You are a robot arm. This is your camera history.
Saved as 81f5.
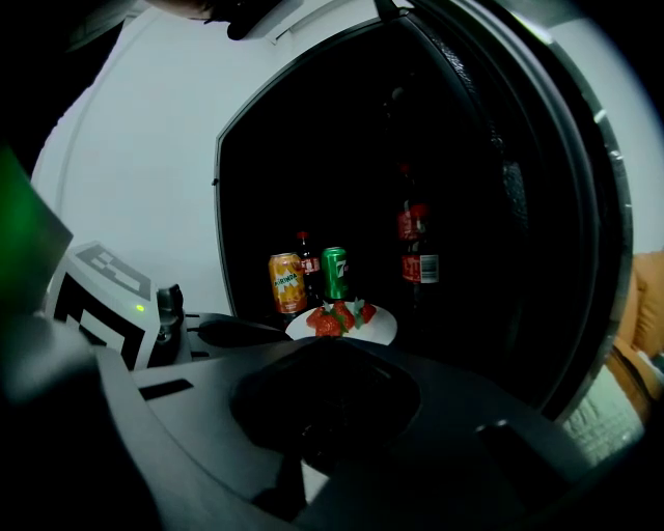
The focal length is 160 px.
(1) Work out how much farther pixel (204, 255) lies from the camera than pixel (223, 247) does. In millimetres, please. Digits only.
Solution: 210
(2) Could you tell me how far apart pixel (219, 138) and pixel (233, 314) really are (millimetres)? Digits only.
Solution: 320
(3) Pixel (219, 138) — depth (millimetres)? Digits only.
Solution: 202
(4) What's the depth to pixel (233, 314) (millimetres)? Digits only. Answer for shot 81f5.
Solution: 239
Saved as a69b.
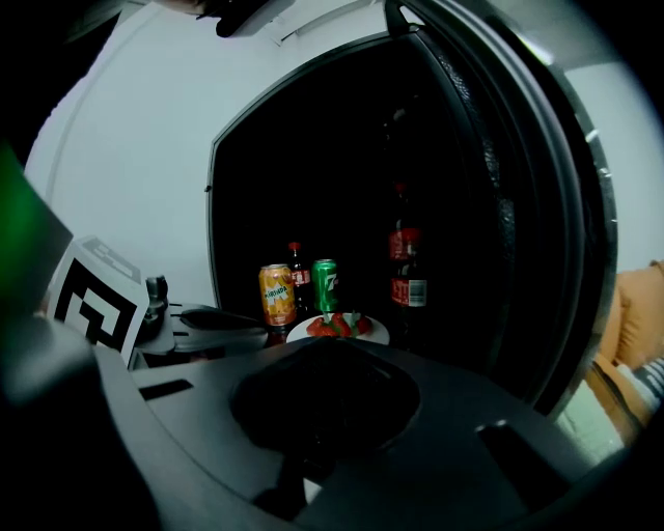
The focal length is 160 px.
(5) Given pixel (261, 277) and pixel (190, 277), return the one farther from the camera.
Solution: pixel (190, 277)
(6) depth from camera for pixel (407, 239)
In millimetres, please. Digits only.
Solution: 179
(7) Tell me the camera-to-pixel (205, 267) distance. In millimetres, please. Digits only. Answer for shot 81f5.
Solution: 432
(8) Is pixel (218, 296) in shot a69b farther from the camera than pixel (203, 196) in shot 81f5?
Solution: No
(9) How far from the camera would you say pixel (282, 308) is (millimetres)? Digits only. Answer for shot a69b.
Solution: 264
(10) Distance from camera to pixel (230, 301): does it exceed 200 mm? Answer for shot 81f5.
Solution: Yes
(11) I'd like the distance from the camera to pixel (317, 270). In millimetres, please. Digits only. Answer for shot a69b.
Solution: 314
